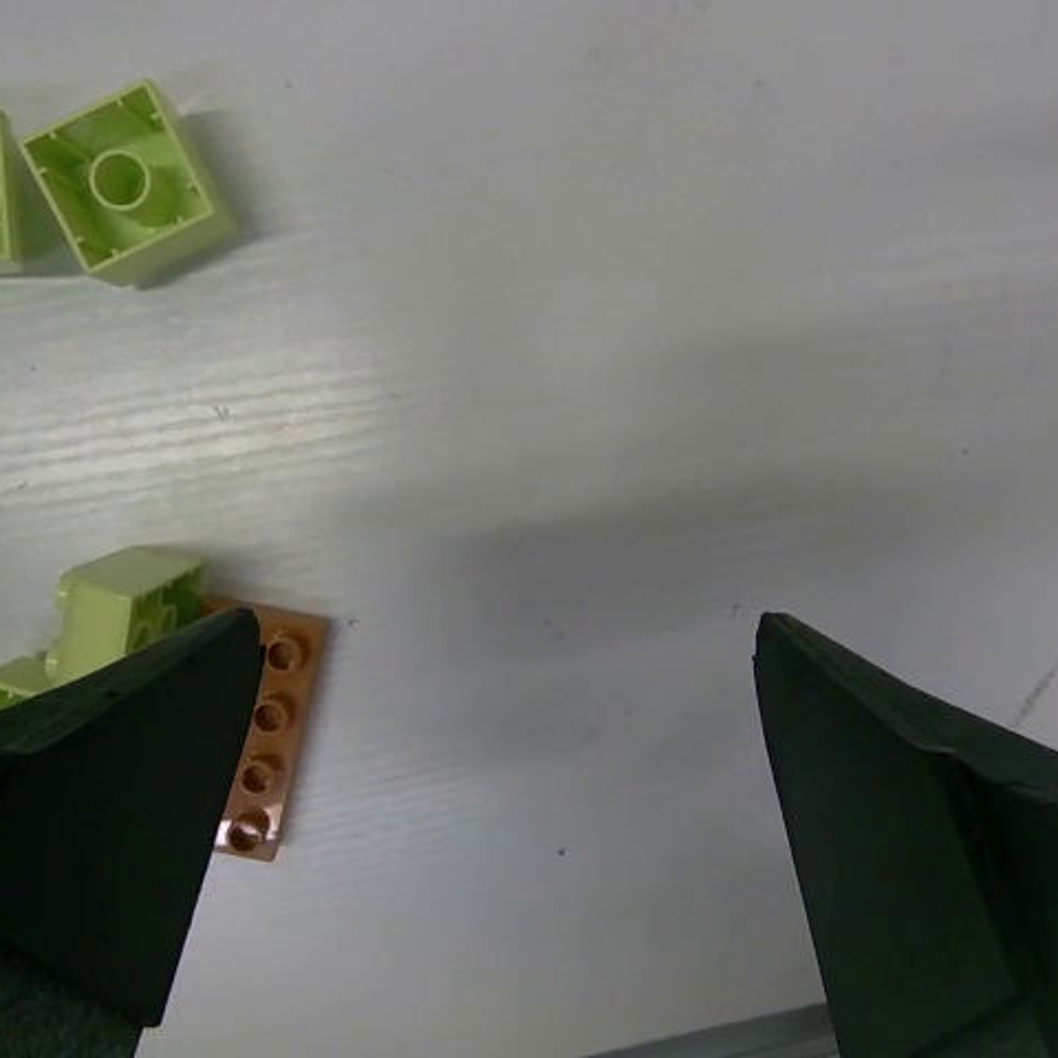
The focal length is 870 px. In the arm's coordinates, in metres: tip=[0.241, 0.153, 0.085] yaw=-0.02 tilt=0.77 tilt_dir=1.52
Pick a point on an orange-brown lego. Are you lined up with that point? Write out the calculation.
Orange-brown lego: pixel (294, 638)
Spot straight below the gripper: (509, 566)
Offset right in the image ≈ -0.053 m
Offset up in the image ≈ -0.016 m
Image right, in the arm's axes = (cos(yaw), sin(yaw)) = (cos(-0.02), sin(-0.02)) = (1.000, -0.020)
Image up, in the arm's axes = (-sin(yaw), cos(yaw)) = (0.020, 1.000)
Move = offset right × image right + offset up × image up = -0.053 × (1.000, -0.020) + (-0.016) × (0.020, 1.000) = (-0.053, -0.015) m
Target = tip + move = (0.241, 0.153) + (-0.053, -0.015) = (0.188, 0.138) m
Length of the move = √((-0.053)² + (-0.015)²) = 0.055 m
Lined up (within 0.02 m)? 0.055 ≥ 0.02, so no
